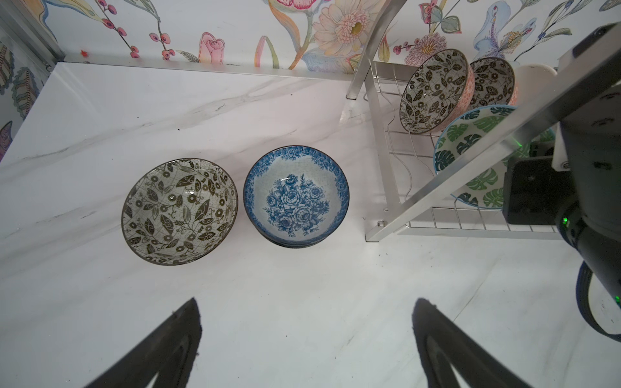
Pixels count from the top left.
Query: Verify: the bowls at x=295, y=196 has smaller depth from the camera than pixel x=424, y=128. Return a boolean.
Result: True
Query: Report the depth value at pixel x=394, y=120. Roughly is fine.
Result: 41 cm.
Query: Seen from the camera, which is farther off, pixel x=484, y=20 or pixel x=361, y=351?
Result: Pixel x=484, y=20.
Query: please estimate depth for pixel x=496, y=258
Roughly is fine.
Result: 33 cm.
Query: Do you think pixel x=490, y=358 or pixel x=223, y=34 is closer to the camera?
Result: Pixel x=490, y=358.
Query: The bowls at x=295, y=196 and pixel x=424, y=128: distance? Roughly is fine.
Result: 24 cm.
